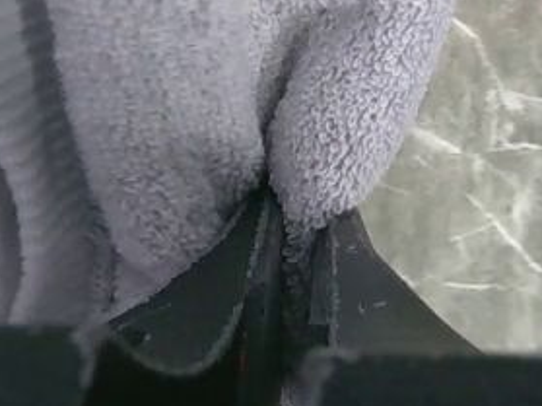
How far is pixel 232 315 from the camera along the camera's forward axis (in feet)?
0.283

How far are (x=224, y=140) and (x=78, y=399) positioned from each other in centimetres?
8.4

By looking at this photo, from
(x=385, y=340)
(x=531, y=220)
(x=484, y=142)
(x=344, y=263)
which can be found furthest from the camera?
(x=531, y=220)

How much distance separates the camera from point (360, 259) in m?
0.105

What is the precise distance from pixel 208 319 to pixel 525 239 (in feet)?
0.540

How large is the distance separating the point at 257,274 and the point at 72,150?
3.8 cm

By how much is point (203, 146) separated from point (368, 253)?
0.098 feet

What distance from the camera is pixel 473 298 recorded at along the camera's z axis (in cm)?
21.9

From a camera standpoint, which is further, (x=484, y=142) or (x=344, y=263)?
(x=484, y=142)

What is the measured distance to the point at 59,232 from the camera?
12.2 centimetres

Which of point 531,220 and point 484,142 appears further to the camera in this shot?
point 531,220

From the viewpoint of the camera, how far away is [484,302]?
0.223 meters

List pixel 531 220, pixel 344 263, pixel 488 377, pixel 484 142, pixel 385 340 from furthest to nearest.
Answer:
1. pixel 531 220
2. pixel 484 142
3. pixel 344 263
4. pixel 385 340
5. pixel 488 377

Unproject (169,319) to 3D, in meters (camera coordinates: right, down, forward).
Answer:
(-0.011, 0.012, 0.085)

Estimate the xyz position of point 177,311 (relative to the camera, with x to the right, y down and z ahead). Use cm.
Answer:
(-1.0, 1.2, 8.8)

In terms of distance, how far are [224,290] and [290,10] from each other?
1.84 inches

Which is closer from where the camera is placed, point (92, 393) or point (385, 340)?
point (92, 393)

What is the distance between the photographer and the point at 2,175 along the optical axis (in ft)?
0.386

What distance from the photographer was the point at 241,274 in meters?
0.099

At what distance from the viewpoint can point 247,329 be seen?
0.281 feet

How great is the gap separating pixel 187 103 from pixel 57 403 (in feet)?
0.267

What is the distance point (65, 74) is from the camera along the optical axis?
0.356 ft

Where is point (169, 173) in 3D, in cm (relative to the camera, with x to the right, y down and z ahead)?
(-1.5, -0.5, 11.7)
